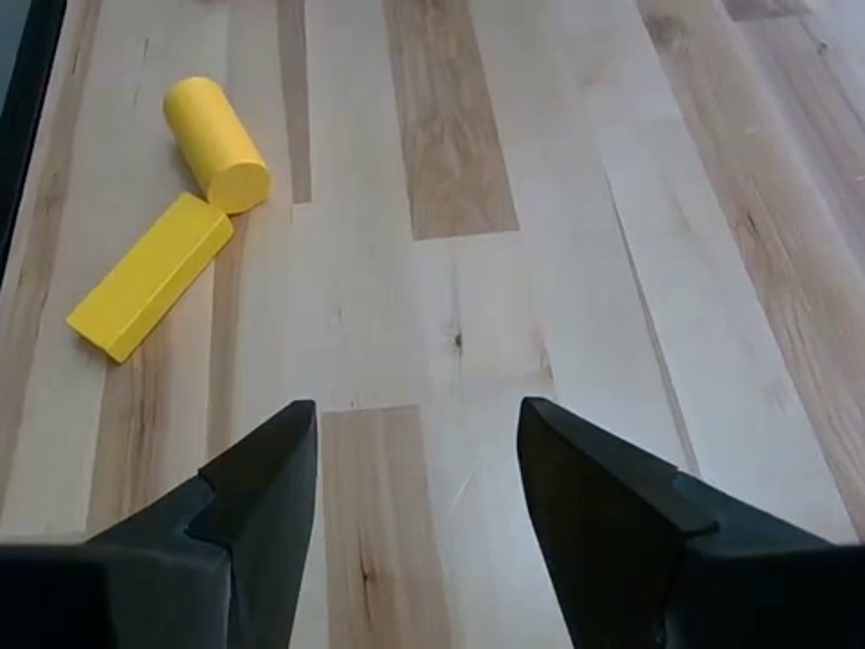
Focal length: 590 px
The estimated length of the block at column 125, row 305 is 7.5 centimeters.
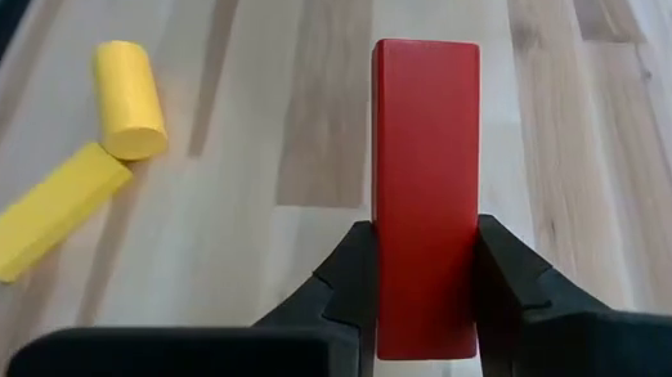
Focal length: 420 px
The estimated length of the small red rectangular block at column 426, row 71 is 7.5 centimeters.
